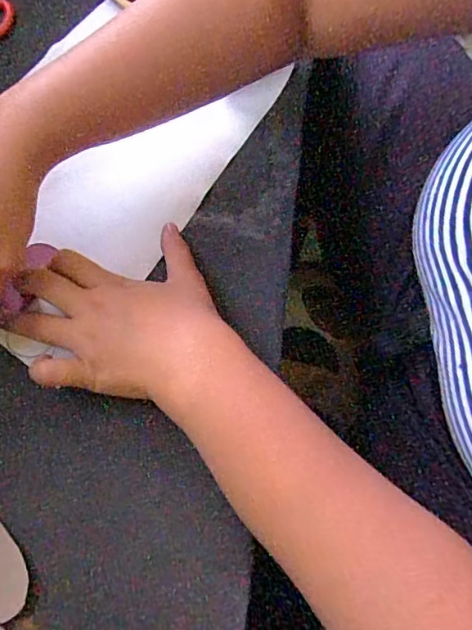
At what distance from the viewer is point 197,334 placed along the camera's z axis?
0.28 m

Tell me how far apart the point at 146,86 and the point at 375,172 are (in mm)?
165

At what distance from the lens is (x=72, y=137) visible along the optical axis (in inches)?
10.73

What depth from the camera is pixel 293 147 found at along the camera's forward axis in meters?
0.35

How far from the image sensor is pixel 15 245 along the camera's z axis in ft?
0.87

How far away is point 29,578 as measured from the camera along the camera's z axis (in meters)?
0.26

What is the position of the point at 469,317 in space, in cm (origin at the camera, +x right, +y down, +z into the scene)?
(11.4, 0.0, 27.5)

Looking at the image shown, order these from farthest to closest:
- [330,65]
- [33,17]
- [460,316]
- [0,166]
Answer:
[33,17] → [330,65] → [460,316] → [0,166]

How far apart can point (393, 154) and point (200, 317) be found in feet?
0.57

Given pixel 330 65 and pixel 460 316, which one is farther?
pixel 330 65

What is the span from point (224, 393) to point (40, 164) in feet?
0.54

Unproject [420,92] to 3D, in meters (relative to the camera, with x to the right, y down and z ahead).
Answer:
(0.111, -0.139, 0.323)

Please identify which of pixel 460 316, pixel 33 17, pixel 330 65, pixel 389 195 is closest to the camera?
pixel 460 316

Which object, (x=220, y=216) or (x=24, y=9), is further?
(x=24, y=9)

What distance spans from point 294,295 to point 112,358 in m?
0.16

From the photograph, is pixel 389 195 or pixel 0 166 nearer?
pixel 0 166

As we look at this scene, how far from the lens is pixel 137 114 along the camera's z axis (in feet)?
0.95

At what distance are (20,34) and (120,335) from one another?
0.35 metres

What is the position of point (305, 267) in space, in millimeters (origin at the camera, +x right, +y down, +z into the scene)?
(48, -37, 378)

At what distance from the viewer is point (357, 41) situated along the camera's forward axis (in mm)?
308

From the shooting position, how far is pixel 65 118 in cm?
26.6

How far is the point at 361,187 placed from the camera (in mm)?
358

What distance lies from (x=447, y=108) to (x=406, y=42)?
0.05 metres
